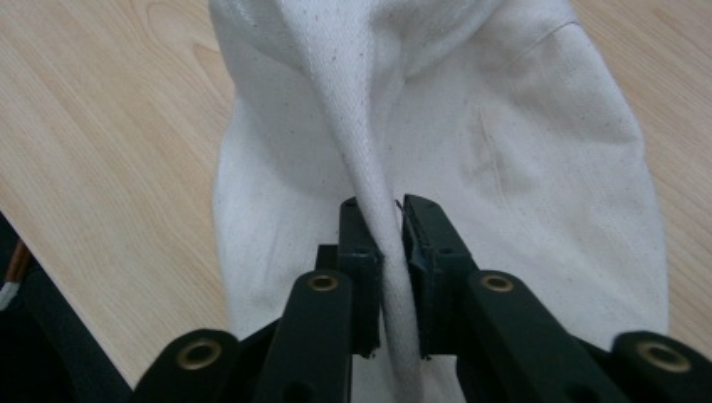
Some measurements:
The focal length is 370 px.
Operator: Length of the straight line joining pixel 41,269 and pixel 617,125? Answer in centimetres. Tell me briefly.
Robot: The distance separating pixel 41,269 and pixel 617,125 is roughly 28.0 cm.
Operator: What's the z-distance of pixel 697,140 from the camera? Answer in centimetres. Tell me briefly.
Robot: In camera coordinates, pixel 697,140 has a depth of 20.2 cm.
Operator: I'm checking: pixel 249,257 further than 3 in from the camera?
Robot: yes
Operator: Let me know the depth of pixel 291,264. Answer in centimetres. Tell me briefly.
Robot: Looking through the camera, pixel 291,264 is about 16.0 cm away.
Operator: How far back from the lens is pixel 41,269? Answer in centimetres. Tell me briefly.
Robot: The z-distance from the camera to pixel 41,269 is 18.3 cm.
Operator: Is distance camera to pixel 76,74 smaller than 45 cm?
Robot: yes
